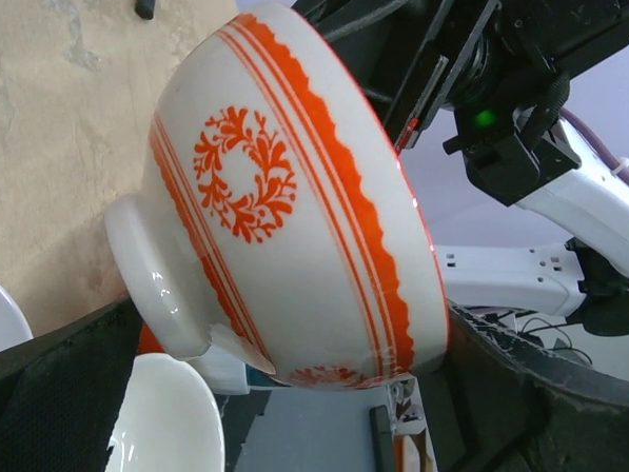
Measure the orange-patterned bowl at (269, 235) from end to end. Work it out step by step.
Actual span ≈ 8.6 cm
Opposite edges: (189, 54), (333, 388)
Span in pixels = √((333 - 189)² + (388 - 54)²) = 364 px
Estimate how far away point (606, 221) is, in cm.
35.1
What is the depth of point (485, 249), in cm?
46.5
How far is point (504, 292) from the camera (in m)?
0.44
